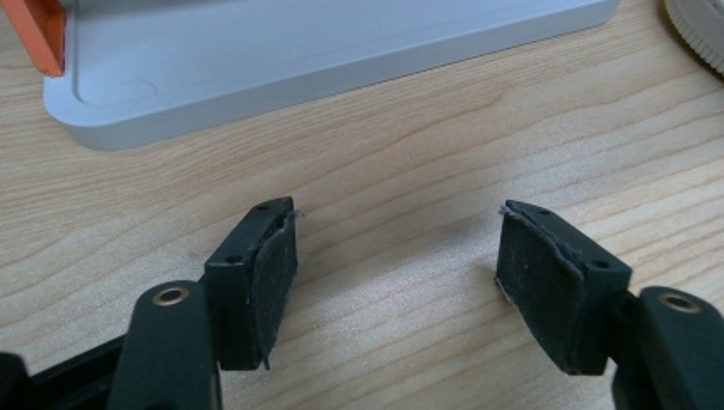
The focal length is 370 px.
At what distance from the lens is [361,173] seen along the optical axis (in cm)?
12.5

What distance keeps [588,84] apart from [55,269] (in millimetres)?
196

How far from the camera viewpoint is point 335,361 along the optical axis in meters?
0.095

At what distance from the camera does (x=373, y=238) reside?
113mm

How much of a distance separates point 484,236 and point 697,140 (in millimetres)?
93

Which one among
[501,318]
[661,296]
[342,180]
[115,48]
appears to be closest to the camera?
[661,296]

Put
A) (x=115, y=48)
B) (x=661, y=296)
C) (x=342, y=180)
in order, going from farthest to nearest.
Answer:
(x=115, y=48) > (x=342, y=180) > (x=661, y=296)

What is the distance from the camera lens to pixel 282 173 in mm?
125

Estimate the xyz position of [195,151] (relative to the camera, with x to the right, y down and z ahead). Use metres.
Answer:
(-0.058, -0.019, 0.129)

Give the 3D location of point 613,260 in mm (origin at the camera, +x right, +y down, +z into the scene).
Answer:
(45, 10, 65)

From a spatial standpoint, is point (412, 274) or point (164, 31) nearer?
point (412, 274)

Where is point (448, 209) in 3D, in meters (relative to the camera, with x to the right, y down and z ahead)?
(0.027, 0.001, 0.118)

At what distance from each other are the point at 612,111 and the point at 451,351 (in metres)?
0.112

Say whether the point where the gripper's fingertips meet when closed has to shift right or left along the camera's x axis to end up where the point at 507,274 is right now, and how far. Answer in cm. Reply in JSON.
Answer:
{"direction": "right", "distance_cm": 2.7}

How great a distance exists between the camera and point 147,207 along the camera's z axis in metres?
0.118

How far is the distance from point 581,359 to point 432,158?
0.077 metres

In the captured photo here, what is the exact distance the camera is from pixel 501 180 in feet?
0.406

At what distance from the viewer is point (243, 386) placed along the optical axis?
92 millimetres

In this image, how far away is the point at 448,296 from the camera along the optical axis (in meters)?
0.104

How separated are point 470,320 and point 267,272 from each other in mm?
58

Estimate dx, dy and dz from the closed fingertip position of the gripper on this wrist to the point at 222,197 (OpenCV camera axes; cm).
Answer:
(-5.5, -1.0, 0.7)

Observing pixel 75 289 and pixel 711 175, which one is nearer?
pixel 75 289

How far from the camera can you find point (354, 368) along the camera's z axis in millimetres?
95

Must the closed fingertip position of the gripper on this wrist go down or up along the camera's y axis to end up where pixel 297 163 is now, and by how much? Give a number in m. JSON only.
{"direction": "up", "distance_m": 0.022}

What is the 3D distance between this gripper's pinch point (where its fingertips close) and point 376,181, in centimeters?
1.9

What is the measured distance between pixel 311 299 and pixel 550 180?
0.087 m

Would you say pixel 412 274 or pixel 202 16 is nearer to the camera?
pixel 412 274
